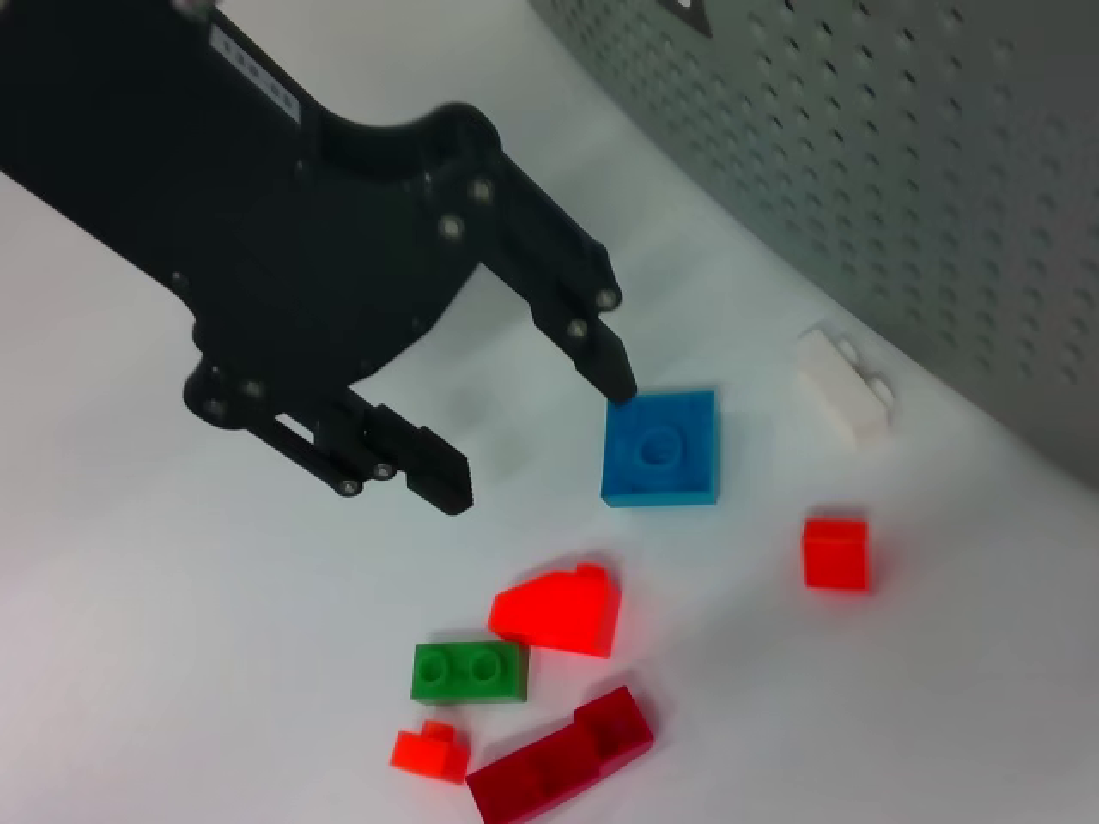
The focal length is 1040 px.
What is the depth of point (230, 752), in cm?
31.4
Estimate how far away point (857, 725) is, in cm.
26.1
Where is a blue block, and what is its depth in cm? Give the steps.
Pixel: (661, 450)
Edges: (605, 451), (718, 447)
Size in pixels = sqrt((718 - 605)^2 + (451 - 447)^2) = 113 px
Actual size: about 3.3 cm
Distance from the camera = focal length * actual size / size in pixels = 1040 * 3.3 / 113 = 30.4 cm
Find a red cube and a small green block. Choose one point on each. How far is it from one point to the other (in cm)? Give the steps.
Red cube: at (833, 545), depth: about 26.8 cm
Small green block: at (471, 670), depth: about 28.7 cm
Offset across the image: about 10.2 cm
Depth offset = 28.7 - 26.8 = 1.9 cm
Distance = sqrt(offset across the image^2 + depth offset^2) = sqrt(10.2^2 + 1.9^2) = 10.4 cm
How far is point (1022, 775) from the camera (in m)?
0.245
